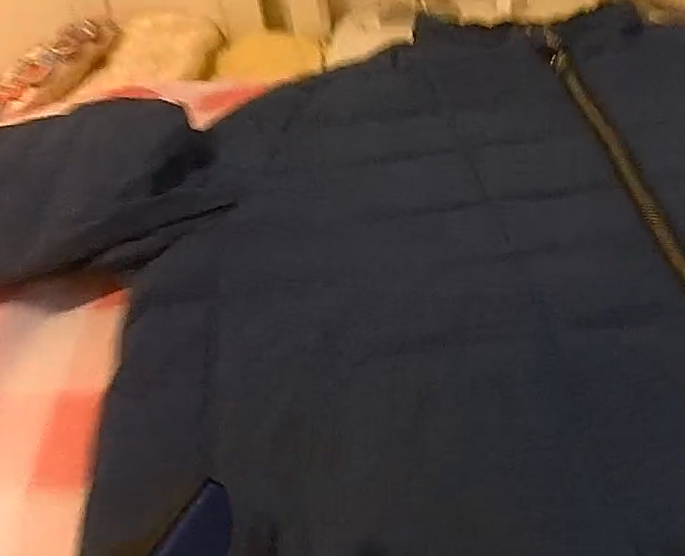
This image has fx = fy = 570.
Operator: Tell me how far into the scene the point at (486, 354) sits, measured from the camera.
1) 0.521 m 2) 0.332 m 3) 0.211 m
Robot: 3) 0.211 m
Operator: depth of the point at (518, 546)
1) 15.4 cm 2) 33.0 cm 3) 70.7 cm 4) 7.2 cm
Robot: 1) 15.4 cm
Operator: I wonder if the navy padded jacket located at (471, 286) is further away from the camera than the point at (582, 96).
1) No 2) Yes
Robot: 1) No
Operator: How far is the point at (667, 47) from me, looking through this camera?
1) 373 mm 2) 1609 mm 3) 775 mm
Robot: 1) 373 mm
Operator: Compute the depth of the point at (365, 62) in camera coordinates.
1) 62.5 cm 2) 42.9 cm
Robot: 2) 42.9 cm
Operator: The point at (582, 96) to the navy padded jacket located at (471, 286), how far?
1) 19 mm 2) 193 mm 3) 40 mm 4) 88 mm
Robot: 2) 193 mm
